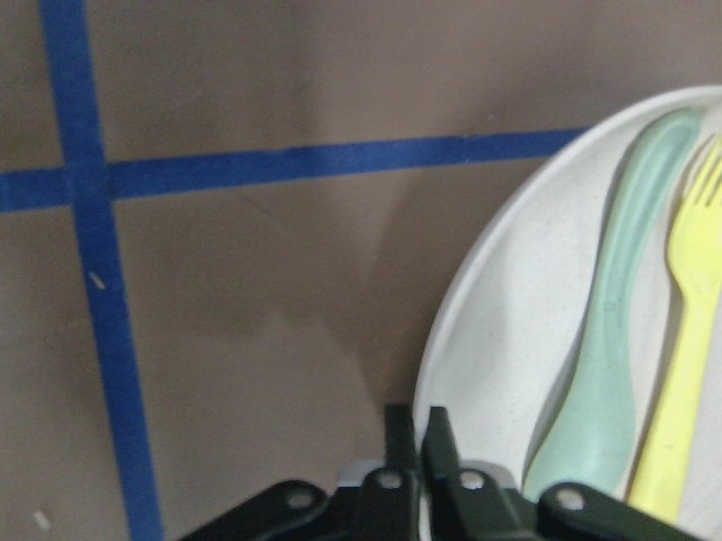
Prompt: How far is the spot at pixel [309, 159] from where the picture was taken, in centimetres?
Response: 17.2 centimetres

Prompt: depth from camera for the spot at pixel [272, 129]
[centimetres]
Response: 16.5 centimetres

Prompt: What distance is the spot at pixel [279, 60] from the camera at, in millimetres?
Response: 161 millimetres

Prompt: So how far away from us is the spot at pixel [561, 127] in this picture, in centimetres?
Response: 21.8 centimetres

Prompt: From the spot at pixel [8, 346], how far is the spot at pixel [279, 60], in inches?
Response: 4.5 inches

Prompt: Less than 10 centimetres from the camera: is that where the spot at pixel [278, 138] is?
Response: no

